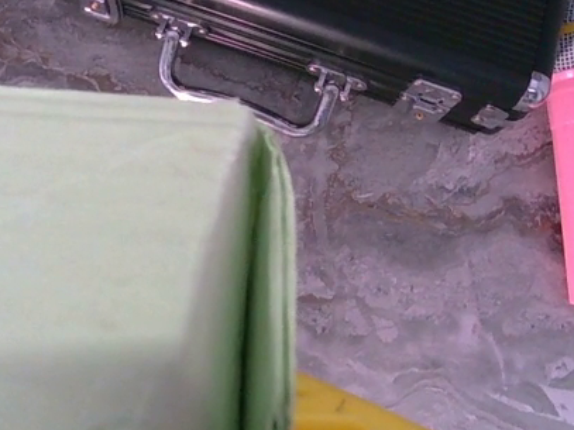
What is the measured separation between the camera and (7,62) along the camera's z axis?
0.314 meters

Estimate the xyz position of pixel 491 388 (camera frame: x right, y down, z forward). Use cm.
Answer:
(10.9, 9.4, 31.6)

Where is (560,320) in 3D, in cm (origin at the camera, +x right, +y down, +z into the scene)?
(15.2, 5.9, 33.0)

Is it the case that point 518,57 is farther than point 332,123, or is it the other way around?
point 332,123

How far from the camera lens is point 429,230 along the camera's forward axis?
0.330 m

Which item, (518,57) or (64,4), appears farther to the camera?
(64,4)

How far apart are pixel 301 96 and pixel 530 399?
0.212 m

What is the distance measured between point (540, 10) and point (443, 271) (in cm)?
14.8

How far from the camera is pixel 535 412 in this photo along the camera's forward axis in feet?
1.039

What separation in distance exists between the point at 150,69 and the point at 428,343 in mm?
226

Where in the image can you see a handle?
(244, 99)

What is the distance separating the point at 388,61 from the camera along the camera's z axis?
285 millimetres

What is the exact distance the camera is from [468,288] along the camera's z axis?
32.6 cm

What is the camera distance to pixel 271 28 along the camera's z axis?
0.939 feet

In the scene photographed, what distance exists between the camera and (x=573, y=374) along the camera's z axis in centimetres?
32.4

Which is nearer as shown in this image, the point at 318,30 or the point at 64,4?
the point at 318,30

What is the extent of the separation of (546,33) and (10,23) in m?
0.306

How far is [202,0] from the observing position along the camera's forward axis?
27.9 centimetres
